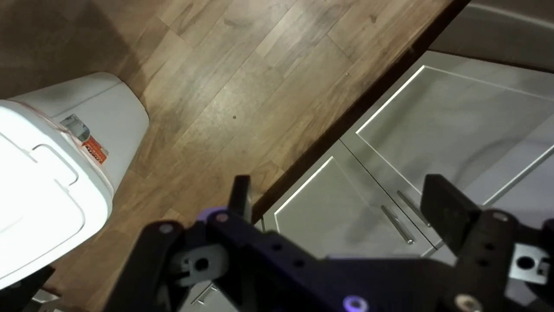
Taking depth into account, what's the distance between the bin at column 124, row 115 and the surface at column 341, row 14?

0.785 m.

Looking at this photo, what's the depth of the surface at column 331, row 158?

1.110 m.

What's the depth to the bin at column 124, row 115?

0.932 m.

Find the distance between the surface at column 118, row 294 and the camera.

0.080 m.

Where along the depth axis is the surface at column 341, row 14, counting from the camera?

1.100 m.

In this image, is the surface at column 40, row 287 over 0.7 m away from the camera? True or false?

True.

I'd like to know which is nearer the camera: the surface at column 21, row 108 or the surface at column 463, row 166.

The surface at column 21, row 108.

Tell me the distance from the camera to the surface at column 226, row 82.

1.135 m.

